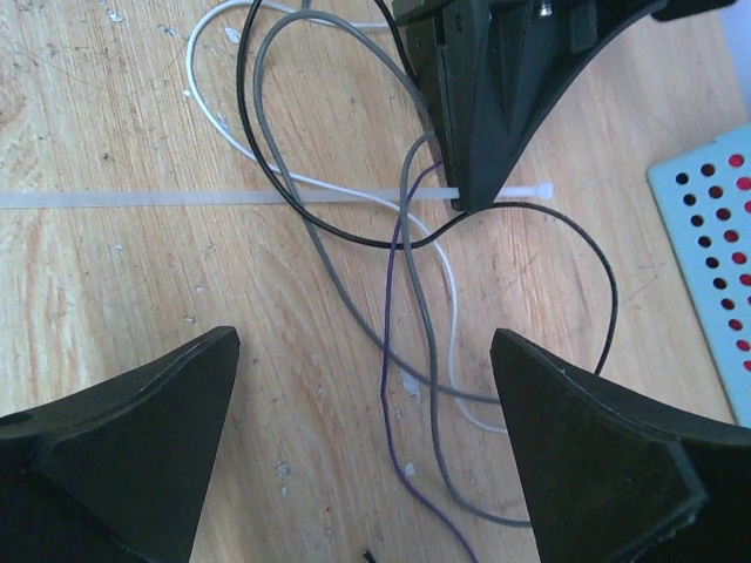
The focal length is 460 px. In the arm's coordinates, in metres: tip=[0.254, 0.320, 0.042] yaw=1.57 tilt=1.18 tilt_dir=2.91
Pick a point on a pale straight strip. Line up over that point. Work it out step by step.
Pale straight strip: pixel (25, 199)
Going straight down, the gripper lands at: (320, 350)
Offset right in the picture ≈ -0.099 m
Offset up in the picture ≈ 0.040 m
Picture right, in the arm's axes = (cos(yaw), sin(yaw)) = (cos(1.57), sin(1.57)) = (0.001, 1.000)
Picture up, in the arm's axes = (-sin(yaw), cos(yaw)) = (-1.000, 0.001)
Move = offset right × picture right + offset up × picture up = -0.099 × (0.001, 1.000) + 0.040 × (-1.000, 0.001) = (-0.040, -0.099) m
Goal = tip + move = (0.254, 0.320) + (-0.040, -0.099) = (0.214, 0.221) m
Length of the move = √((-0.040)² + (-0.099)²) = 0.107 m
Already lined up (within 0.02 m)? 0.107 ≥ 0.02, so no
